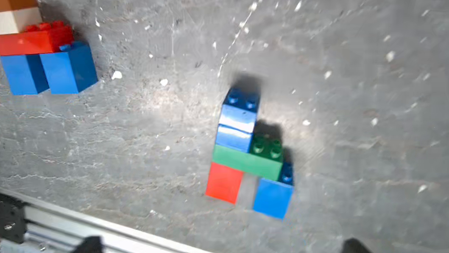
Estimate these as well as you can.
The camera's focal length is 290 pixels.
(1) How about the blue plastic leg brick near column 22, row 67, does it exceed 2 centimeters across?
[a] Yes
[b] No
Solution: [a] Yes
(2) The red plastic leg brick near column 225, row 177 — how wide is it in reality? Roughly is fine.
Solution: 3 centimeters
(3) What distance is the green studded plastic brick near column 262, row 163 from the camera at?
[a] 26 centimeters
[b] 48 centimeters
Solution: [a] 26 centimeters
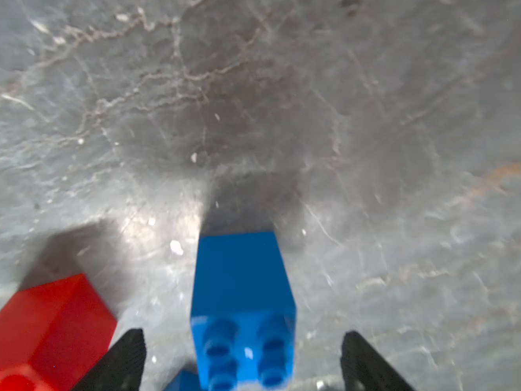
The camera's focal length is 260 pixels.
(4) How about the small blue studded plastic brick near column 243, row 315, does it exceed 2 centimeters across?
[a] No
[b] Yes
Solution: [b] Yes
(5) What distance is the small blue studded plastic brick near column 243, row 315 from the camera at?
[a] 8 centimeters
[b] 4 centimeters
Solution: [a] 8 centimeters
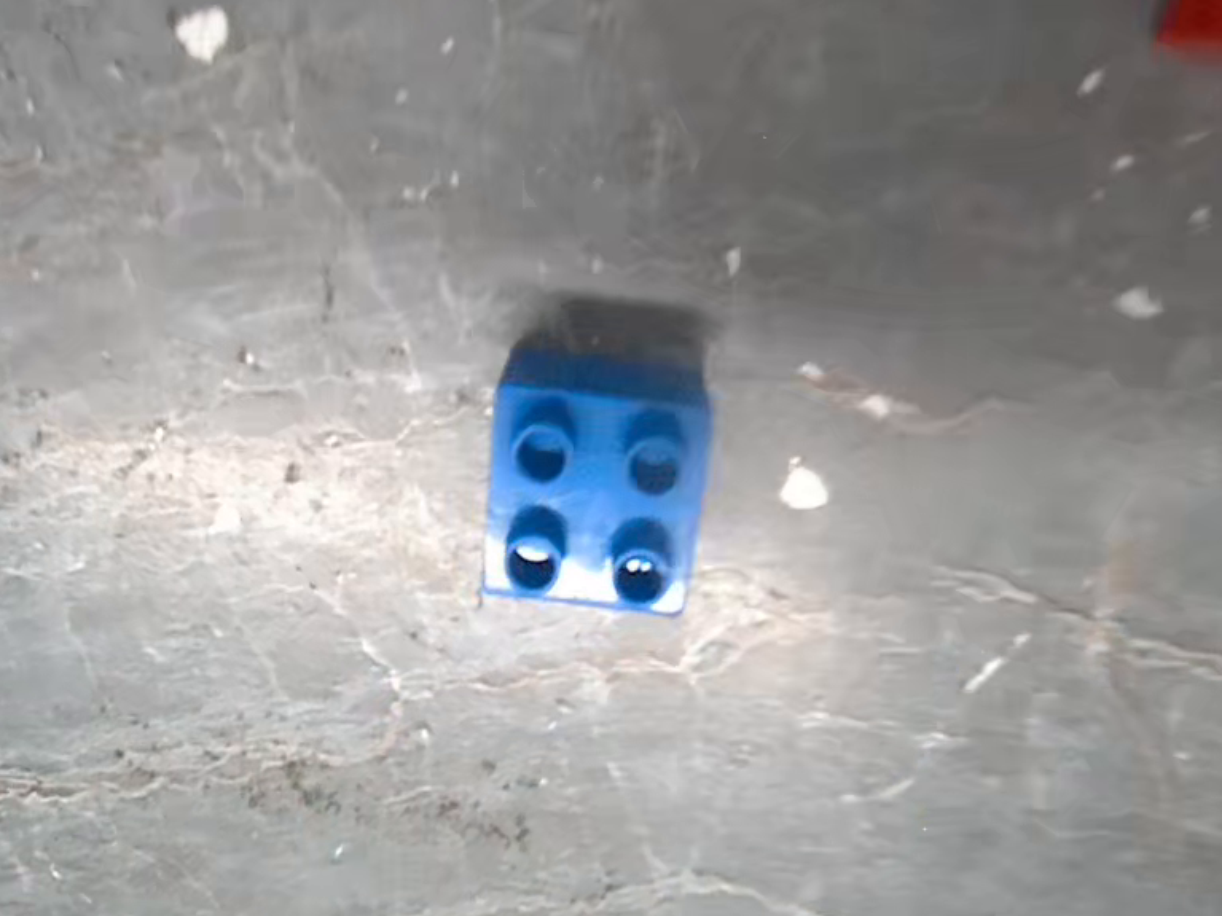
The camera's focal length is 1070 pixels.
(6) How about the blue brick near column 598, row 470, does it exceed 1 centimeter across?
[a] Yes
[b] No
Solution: [a] Yes
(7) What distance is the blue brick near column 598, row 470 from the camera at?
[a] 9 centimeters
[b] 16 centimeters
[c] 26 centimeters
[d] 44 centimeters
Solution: [b] 16 centimeters
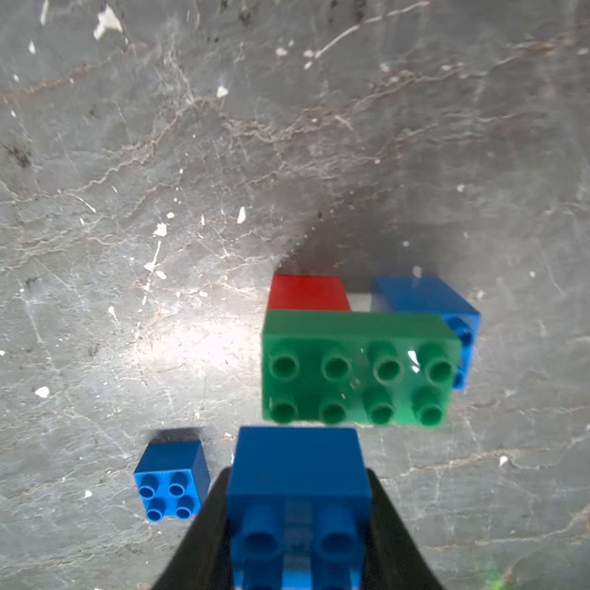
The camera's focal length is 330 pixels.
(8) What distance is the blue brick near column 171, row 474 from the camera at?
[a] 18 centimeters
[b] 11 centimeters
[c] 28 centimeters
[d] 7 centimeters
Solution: [a] 18 centimeters
